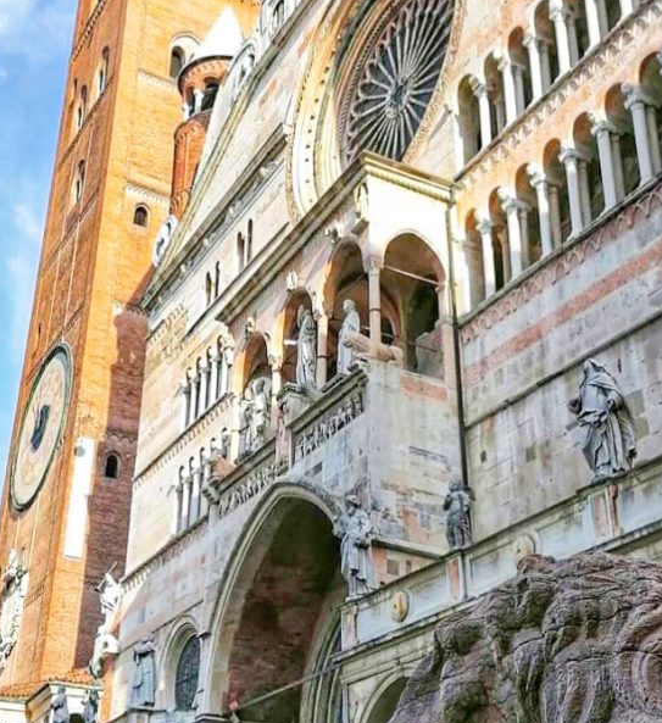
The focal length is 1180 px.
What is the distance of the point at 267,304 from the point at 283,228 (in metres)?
2.77

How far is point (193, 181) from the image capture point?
33.1 meters

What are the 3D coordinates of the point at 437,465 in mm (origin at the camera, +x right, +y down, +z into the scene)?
(1524, 1482, 17077)

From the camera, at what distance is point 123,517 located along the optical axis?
3740 centimetres

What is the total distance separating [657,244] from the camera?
14678 millimetres

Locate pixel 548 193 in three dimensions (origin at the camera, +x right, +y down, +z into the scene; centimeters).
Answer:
(319, -248, 1723)

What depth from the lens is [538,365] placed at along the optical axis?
16.2 m

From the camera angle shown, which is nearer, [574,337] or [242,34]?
[574,337]

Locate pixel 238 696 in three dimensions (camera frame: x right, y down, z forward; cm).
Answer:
(-155, 557, 1994)

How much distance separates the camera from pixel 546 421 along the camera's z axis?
15825 mm

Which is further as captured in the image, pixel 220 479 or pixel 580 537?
pixel 220 479

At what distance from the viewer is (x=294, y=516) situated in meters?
19.3

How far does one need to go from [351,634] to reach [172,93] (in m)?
35.3

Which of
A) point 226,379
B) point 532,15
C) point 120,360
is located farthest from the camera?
point 120,360

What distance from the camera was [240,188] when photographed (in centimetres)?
2725

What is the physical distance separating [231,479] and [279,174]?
809cm

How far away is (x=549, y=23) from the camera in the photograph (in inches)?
720

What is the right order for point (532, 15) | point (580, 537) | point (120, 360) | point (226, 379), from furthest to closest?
point (120, 360) → point (226, 379) → point (532, 15) → point (580, 537)

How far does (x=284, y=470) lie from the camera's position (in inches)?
749

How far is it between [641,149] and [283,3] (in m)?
15.9

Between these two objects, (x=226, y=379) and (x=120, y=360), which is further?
(x=120, y=360)

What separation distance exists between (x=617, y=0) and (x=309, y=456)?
830cm

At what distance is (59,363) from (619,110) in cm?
2973
